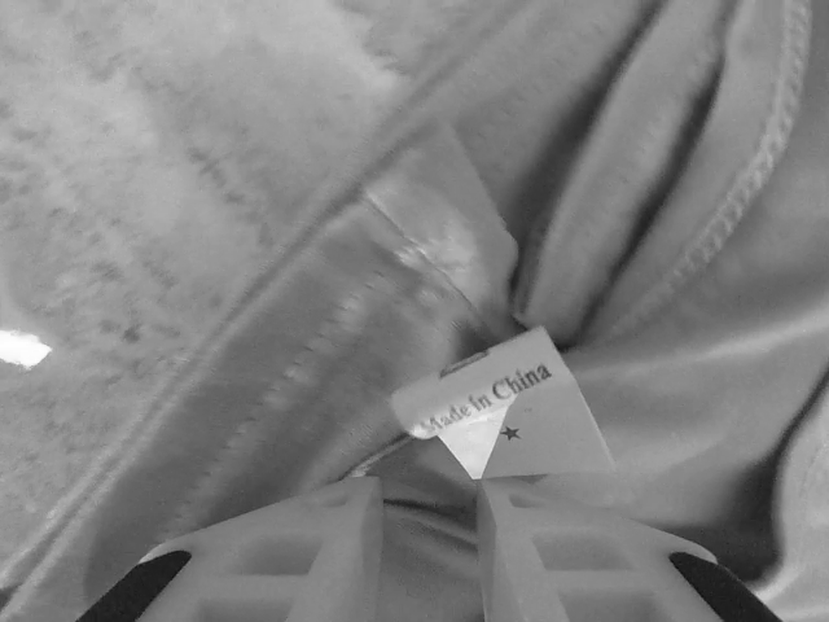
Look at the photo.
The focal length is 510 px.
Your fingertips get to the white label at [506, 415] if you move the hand 12 mm to the right, 23 mm up and 5 mm back.
